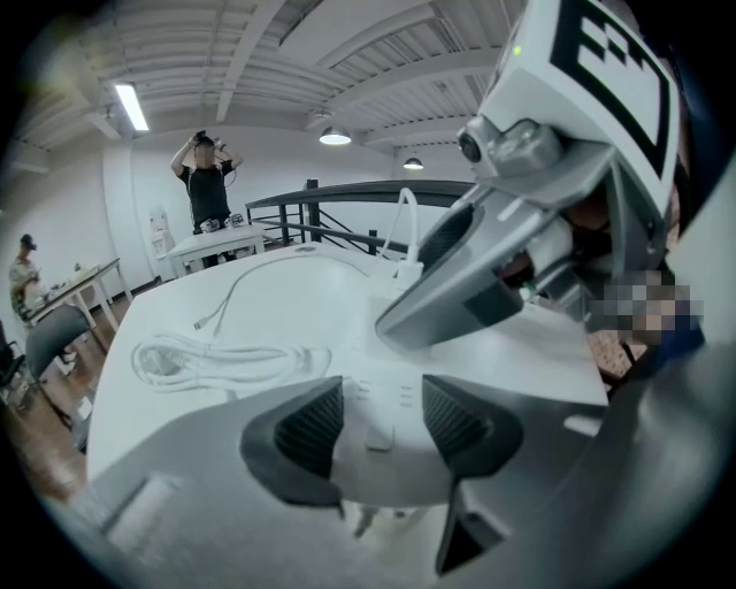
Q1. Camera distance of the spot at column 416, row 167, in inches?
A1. In camera coordinates, the spot at column 416, row 167 has a depth of 138.1 in.

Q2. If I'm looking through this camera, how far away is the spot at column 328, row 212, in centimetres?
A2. Looking through the camera, the spot at column 328, row 212 is about 361.0 cm away.

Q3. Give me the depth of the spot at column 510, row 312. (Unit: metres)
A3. The camera is separated from the spot at column 510, row 312 by 0.079 m.

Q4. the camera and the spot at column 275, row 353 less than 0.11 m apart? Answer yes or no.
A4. no

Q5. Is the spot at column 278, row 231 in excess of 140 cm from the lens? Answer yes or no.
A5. yes

